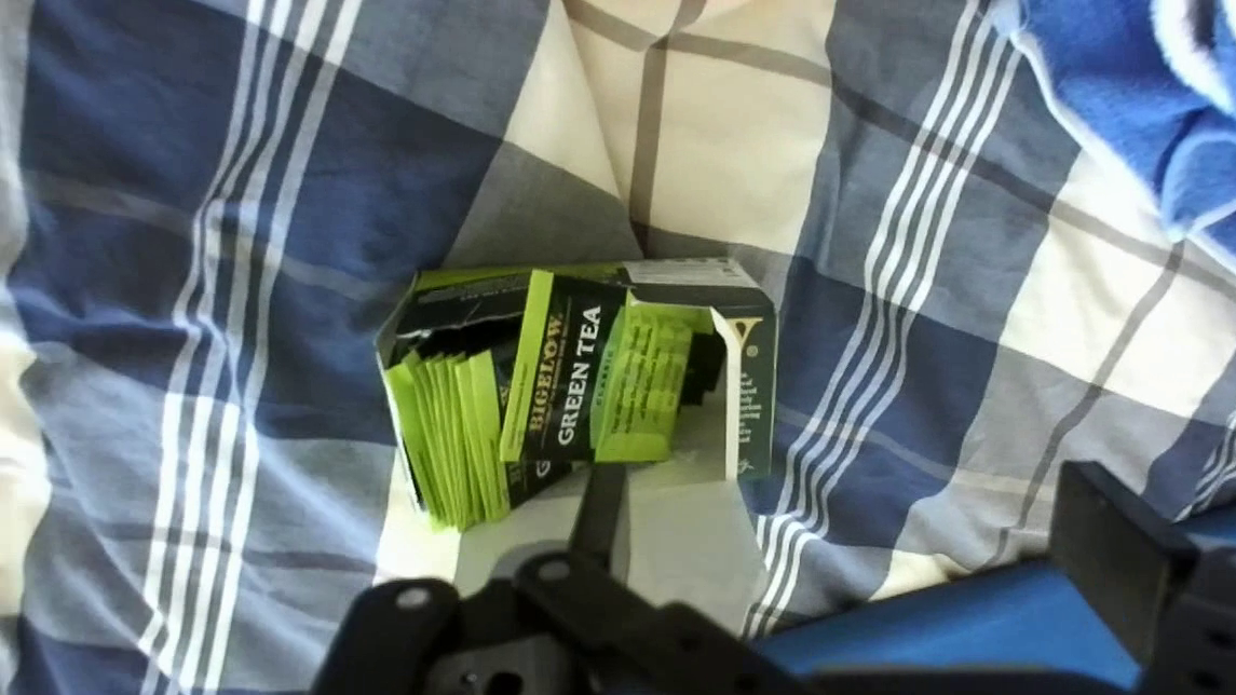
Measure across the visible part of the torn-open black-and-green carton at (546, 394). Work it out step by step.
Real size ≈ 13.3 cm
Edge pixels: (389, 402), (774, 383)
Apparent size = √((774 - 389)² + (402 - 383)²) = 385 px
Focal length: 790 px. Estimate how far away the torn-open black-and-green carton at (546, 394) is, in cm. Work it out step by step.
Distance from the camera = focal length · real size / apparent size = 790 · 13.3 / 385 = 27.3 cm
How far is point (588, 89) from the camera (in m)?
0.304
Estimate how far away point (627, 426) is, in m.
0.297
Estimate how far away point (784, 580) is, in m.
0.488
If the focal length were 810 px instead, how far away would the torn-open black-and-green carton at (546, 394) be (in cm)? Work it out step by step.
Distance from the camera = focal length · real size / apparent size = 810 · 13.3 / 385 = 28.0 cm
